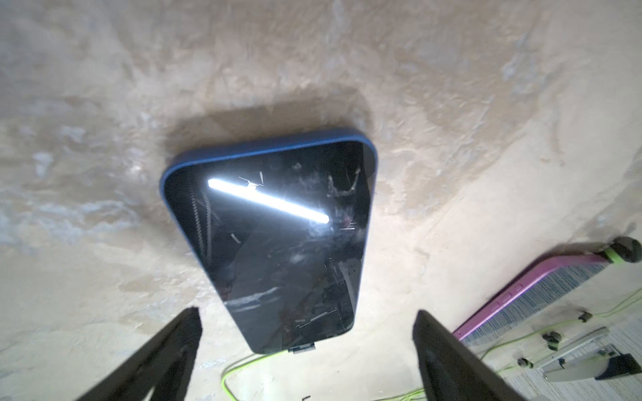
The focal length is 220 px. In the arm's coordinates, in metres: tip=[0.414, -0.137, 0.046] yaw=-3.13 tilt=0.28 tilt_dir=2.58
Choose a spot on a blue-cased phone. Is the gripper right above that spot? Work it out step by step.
Blue-cased phone: pixel (271, 243)
Going straight down, the gripper lands at: (301, 280)
Error right in the image ~ -0.013 m
Error up in the image ~ 0.028 m
Image right, in the arm's axes = (cos(yaw), sin(yaw)) = (cos(-3.13), sin(-3.13)) = (-1.000, -0.012)
Image up, in the arm's axes = (-sin(yaw), cos(yaw)) = (0.012, -1.000)
Move = error right * image right + error up * image up = -0.013 * (-1.000, -0.012) + 0.028 * (0.012, -1.000) = (0.013, -0.028) m
Target = tip + move = (0.414, -0.137) + (0.013, -0.028) = (0.427, -0.165) m
Length of the move = sqrt(0.013**2 + (-0.028)**2) = 0.031 m
Lined up (within 0.02 m)? 0.031 >= 0.02, so no
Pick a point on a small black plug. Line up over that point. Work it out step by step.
Small black plug: pixel (303, 348)
Going straight down, the gripper lands at: (301, 280)
Error right in the image ~ 0.000 m
Error up in the image ~ -0.081 m
Image right, in the arm's axes = (cos(yaw), sin(yaw)) = (cos(-3.13), sin(-3.13)) = (-1.000, -0.012)
Image up, in the arm's axes = (-sin(yaw), cos(yaw)) = (0.012, -1.000)
Move = error right * image right + error up * image up = 0.000 * (-1.000, -0.012) + (-0.081) * (0.012, -1.000) = (-0.001, 0.081) m
Target = tip + move = (0.414, -0.137) + (-0.001, 0.081) = (0.413, -0.056) m
Length of the move = sqrt((-0.001)**2 + 0.081**2) = 0.081 m
Lined up before moving (within 0.02 m)? 0.081 >= 0.02, so no
